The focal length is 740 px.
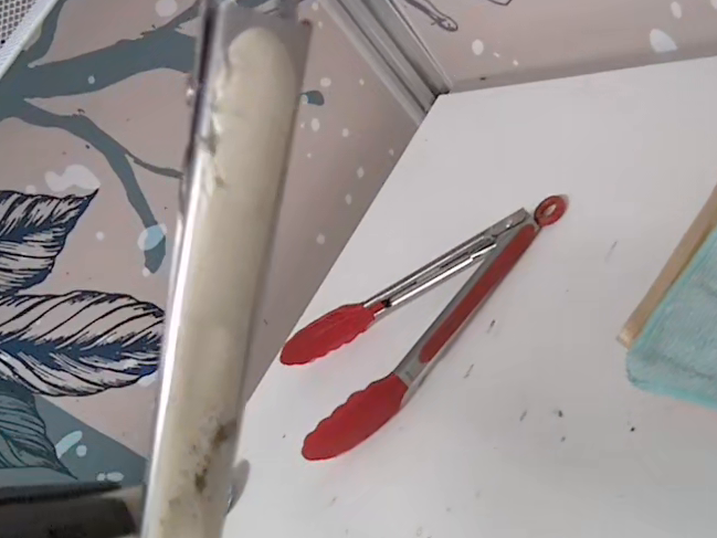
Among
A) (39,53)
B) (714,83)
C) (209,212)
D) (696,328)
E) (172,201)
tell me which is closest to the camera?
(209,212)

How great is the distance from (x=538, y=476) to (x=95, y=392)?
43.0 cm

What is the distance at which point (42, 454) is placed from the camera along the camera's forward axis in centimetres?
64.8

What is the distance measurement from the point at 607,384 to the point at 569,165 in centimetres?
19.6

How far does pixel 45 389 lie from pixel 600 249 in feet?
1.557

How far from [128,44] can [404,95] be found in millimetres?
287

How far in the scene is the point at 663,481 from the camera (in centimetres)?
37.2

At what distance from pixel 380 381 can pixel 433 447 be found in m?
0.061

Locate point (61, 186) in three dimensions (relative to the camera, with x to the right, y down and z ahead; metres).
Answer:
(-0.257, -0.062, 0.645)

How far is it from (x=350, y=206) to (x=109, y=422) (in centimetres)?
32.4

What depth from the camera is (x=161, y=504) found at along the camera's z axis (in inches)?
5.60

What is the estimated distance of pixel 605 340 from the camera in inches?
17.77

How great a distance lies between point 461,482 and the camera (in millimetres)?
457

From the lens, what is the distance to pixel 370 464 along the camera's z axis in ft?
1.705

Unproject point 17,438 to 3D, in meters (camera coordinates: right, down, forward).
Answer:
(-0.307, 0.142, 0.636)

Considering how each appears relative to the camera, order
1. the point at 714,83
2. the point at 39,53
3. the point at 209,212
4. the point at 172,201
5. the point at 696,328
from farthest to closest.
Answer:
1. the point at 172,201
2. the point at 39,53
3. the point at 714,83
4. the point at 696,328
5. the point at 209,212

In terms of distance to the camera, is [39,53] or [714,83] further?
[39,53]

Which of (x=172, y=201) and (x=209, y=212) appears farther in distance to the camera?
(x=172, y=201)

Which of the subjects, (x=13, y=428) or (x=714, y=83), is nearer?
(x=714, y=83)

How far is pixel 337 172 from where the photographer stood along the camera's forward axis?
795 mm

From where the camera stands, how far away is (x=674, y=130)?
20.60 inches

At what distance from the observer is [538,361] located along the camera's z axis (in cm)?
47.6

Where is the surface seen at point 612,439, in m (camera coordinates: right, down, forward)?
(0.138, 0.089, 0.406)
